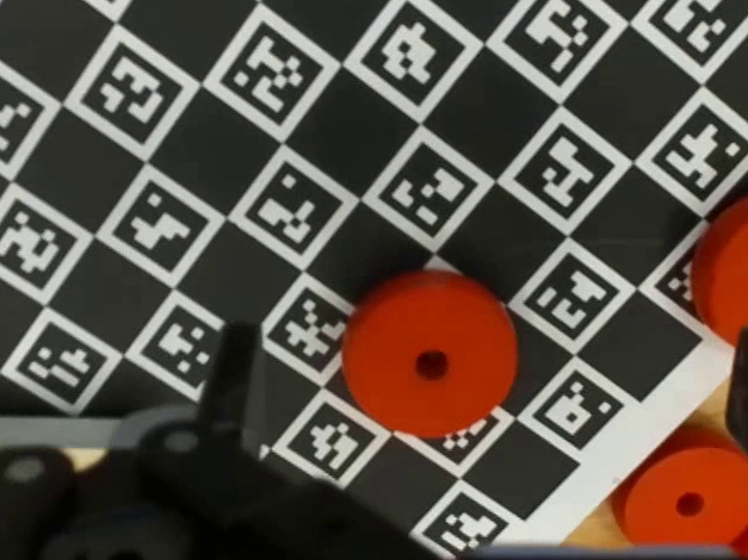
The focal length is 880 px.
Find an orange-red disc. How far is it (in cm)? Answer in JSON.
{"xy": [430, 343], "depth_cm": 18.2}
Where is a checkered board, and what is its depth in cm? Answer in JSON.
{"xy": [239, 54], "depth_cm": 17.2}
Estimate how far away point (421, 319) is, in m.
0.180
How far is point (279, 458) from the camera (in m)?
0.202
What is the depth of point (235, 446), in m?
0.115
